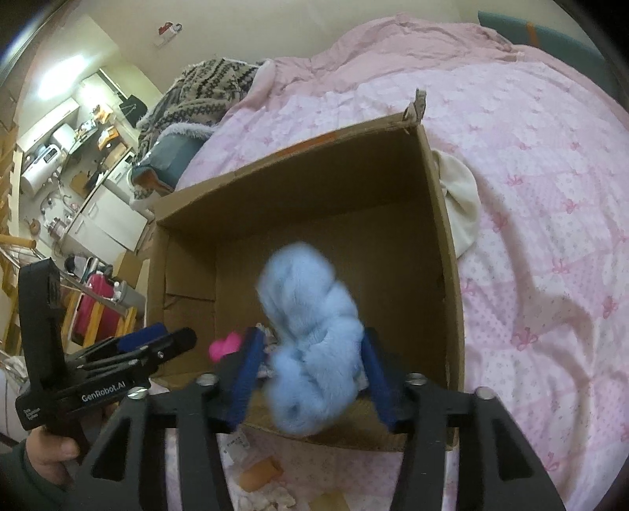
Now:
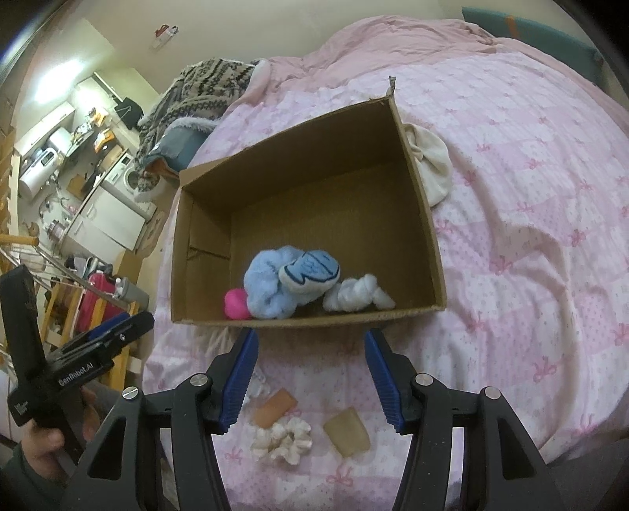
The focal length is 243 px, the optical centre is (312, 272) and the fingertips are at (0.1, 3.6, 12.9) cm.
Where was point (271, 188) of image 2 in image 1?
[261, 223]
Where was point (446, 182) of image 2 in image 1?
[473, 228]
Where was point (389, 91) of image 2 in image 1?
[416, 112]
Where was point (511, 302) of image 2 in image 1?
[529, 393]
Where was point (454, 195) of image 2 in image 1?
[480, 244]
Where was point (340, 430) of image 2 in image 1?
[325, 507]
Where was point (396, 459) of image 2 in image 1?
out of view
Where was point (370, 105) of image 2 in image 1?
[394, 132]
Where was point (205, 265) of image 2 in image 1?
[184, 312]
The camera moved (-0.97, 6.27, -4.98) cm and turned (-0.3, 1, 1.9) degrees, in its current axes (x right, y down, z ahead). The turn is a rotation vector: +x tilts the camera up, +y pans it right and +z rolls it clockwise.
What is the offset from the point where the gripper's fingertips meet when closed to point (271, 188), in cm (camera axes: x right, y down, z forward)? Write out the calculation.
Same point in image 1: (261, 223)
Lens distortion: too large to triangulate
Depth by eye ≈ 31.7 cm
Right of the camera ≈ -5.7 cm
Down from the camera ≈ -11.6 cm
Offset = (right, down, depth) - fingertips = (-5.7, -11.6, 31.7) - (0.1, 3.6, 12.9) = (-5.8, -15.2, 18.8) cm
Would closing now pinch that exact spot? no
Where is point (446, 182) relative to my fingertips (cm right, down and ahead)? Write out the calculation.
Same point in image 1: (473, 228)
Lens distortion: too large to triangulate
Depth by eye ≈ 26.6 cm
Right of the camera ≈ 17.5 cm
Down from the camera ≈ -11.7 cm
Offset = (right, down, depth) - fingertips = (17.5, -11.7, 26.6) - (0.1, 3.6, 12.9) = (17.4, -15.3, 13.7) cm
Would closing now pinch that exact spot? no
